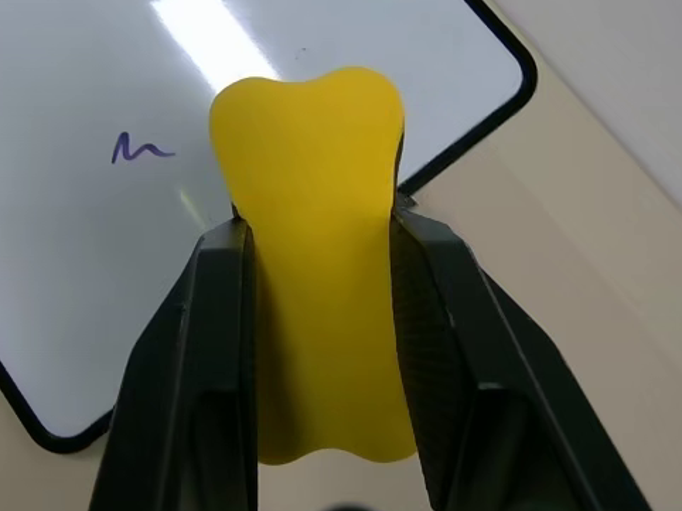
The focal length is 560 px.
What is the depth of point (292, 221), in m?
0.095
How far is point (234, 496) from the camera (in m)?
0.067
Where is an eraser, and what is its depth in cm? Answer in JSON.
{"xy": [323, 254], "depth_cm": 9.3}
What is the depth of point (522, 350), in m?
0.065
